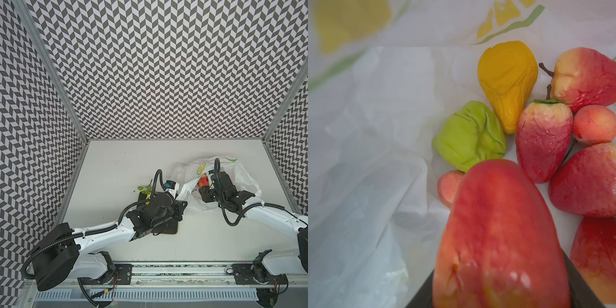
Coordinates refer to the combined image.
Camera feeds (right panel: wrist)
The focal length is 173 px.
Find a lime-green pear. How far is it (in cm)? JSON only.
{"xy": [469, 136], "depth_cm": 15.3}
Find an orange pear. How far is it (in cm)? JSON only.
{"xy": [507, 80], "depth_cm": 16.4}
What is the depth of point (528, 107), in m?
0.167
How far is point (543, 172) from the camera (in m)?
0.166
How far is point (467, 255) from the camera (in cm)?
6.3
